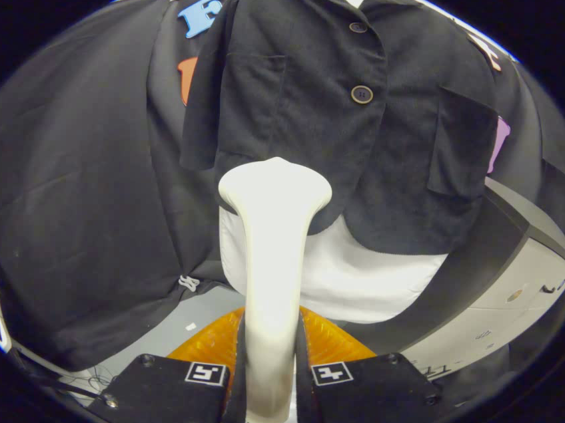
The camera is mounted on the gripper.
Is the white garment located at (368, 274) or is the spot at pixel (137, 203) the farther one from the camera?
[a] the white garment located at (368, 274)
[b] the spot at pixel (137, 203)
b
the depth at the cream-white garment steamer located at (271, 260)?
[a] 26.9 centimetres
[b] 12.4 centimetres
b
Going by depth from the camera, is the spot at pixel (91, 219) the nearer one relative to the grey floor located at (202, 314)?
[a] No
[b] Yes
b
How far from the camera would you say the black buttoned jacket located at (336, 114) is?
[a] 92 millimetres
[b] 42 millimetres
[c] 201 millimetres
c
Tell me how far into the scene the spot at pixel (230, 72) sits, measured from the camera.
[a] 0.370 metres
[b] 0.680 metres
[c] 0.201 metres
c
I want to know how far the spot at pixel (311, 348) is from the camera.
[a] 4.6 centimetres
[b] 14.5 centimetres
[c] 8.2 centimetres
c
